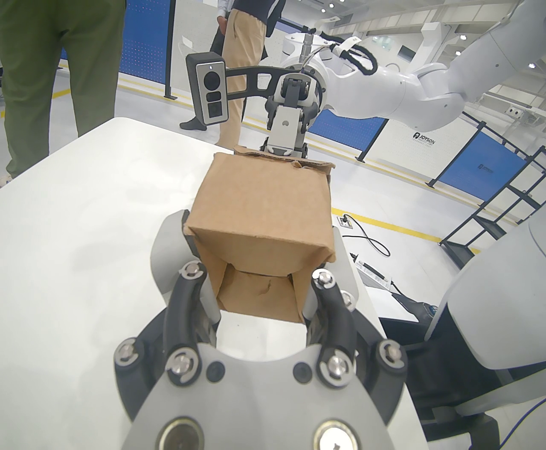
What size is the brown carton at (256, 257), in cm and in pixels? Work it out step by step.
Real size ≈ 10.7 cm
Endpoints: (246, 313), (275, 156)
Apparent size = √((275 − 246)² + (313 − 156)²) = 160 px
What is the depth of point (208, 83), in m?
0.209
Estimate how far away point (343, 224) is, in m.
1.751
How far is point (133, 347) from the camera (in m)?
0.071
